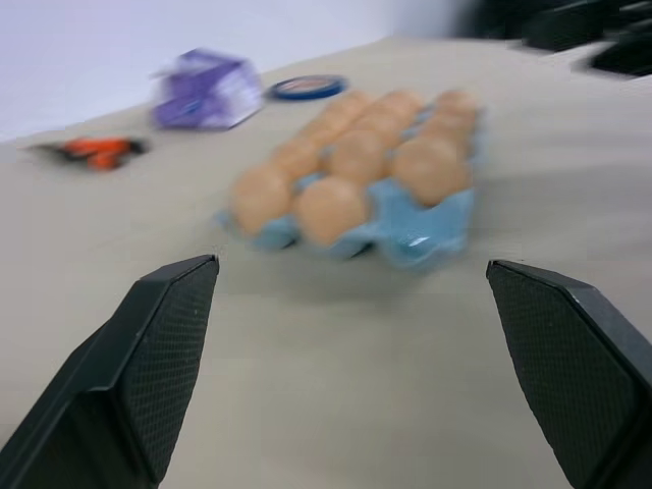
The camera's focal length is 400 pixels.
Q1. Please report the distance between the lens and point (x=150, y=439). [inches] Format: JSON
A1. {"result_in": 2.5}

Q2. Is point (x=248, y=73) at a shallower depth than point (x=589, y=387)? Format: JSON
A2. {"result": false}

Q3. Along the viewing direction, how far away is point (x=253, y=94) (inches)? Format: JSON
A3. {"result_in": 19.9}

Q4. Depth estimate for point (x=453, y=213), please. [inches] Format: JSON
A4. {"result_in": 8.3}

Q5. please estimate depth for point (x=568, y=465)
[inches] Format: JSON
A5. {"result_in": 2.7}

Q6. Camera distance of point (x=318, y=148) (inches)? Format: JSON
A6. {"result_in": 10.3}

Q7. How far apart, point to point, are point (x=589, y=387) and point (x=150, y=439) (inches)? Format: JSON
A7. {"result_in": 2.8}

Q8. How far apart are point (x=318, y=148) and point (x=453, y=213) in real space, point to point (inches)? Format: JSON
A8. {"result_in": 4.0}

